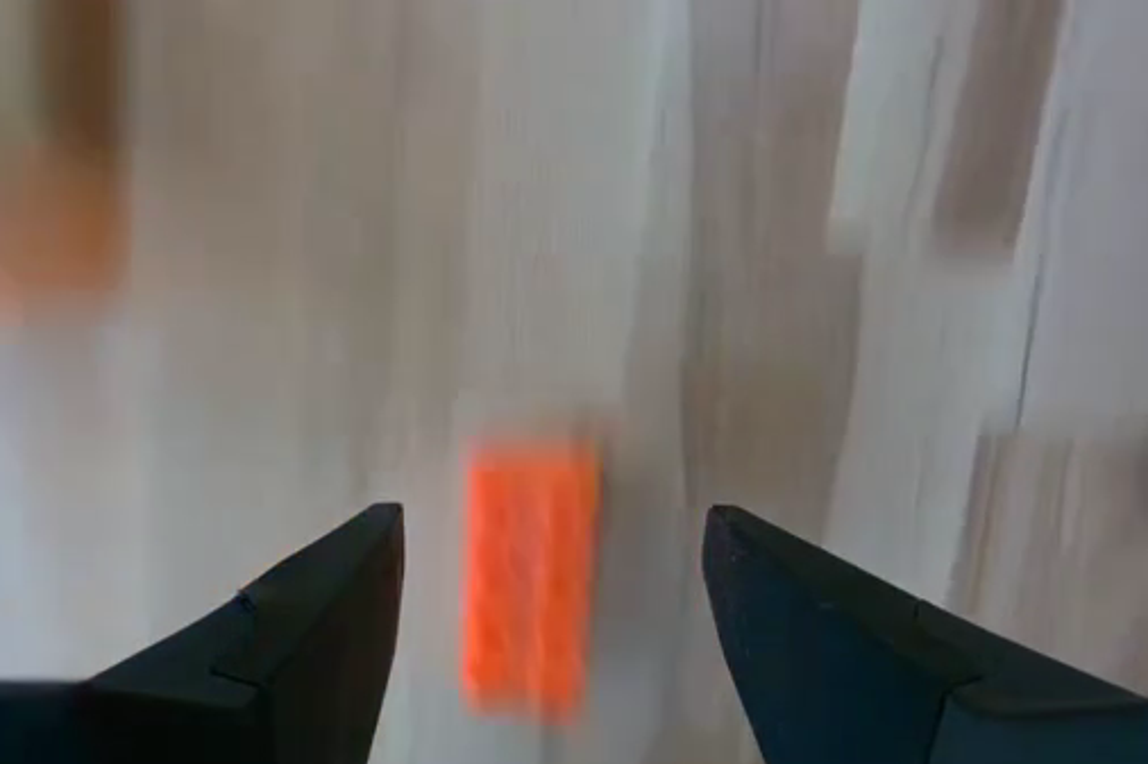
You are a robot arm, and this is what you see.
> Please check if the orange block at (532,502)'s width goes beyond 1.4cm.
yes
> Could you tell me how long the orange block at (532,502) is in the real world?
approx. 7.5cm
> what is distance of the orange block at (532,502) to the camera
approx. 18.1cm
